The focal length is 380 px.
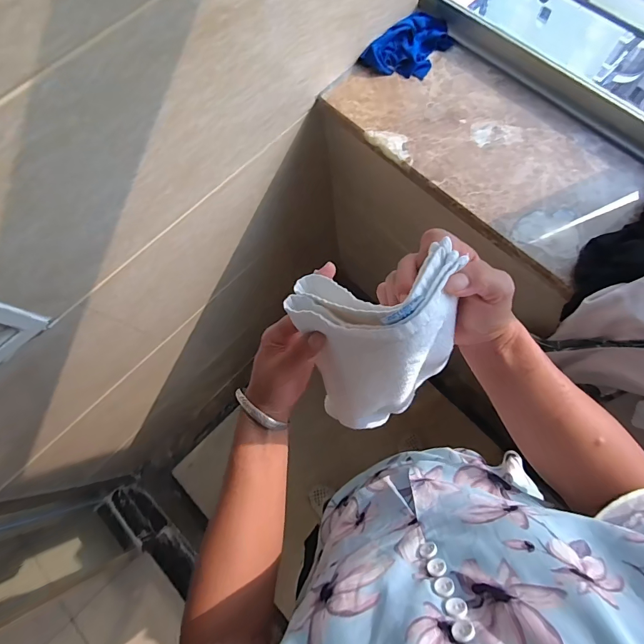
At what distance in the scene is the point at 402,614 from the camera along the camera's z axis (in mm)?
235

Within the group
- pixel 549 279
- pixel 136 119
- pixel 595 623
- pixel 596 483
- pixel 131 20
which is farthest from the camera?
pixel 549 279

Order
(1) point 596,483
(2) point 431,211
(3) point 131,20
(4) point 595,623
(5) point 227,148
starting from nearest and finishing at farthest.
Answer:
(4) point 595,623, (1) point 596,483, (3) point 131,20, (5) point 227,148, (2) point 431,211

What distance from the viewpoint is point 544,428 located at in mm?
352

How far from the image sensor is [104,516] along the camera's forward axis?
179.9 cm

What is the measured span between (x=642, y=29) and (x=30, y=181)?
3.507 ft

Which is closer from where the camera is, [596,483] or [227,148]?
[596,483]

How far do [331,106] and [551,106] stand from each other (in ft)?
1.441

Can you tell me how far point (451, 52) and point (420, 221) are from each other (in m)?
0.360

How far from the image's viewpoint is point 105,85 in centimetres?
48.9

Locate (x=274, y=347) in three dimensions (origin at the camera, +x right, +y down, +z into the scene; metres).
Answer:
(-0.048, 0.025, 0.401)

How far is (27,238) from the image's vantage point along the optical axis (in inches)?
23.27

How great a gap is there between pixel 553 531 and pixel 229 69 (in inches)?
27.50

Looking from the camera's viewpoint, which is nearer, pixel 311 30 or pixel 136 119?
pixel 136 119

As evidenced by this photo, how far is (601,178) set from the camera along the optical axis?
64.6 centimetres

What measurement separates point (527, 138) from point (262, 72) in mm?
504

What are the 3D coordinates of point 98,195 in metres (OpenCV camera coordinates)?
(-0.353, -0.205, 0.617)

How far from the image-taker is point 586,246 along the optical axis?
2.007ft

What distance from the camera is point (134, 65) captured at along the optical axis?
489 mm

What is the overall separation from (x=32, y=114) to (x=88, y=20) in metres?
0.127

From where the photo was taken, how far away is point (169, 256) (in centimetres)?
88.9

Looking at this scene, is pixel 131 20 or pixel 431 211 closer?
pixel 131 20

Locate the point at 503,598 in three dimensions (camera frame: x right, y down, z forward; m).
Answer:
(0.109, 0.163, 0.224)
